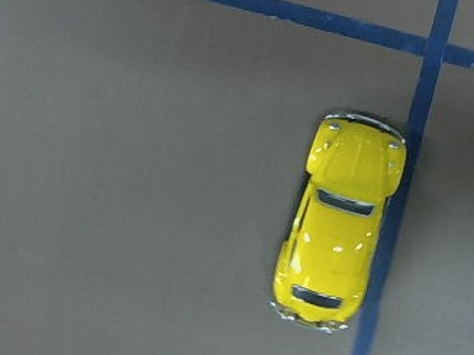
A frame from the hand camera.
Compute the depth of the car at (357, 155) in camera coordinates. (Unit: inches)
12.5 in
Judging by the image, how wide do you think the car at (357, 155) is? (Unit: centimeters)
4.2 cm
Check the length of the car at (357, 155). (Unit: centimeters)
11.1 cm
